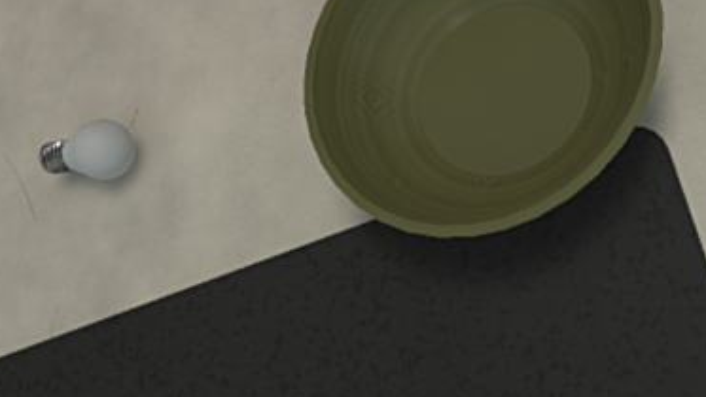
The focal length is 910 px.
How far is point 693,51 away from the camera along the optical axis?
0.813 feet

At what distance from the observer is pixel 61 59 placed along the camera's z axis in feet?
1.220

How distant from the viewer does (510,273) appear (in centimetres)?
25.5

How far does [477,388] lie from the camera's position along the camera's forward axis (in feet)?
0.822

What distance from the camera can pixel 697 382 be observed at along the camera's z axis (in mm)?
223

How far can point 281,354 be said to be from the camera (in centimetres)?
28.4

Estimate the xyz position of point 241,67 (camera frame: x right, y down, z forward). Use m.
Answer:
(-0.039, -0.047, 0.326)

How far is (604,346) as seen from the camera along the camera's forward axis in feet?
0.777

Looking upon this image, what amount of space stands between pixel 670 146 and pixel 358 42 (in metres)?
0.098

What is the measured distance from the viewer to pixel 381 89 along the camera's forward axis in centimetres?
27.9

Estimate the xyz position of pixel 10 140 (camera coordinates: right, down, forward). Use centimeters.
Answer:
(-13.7, -2.3, 37.3)
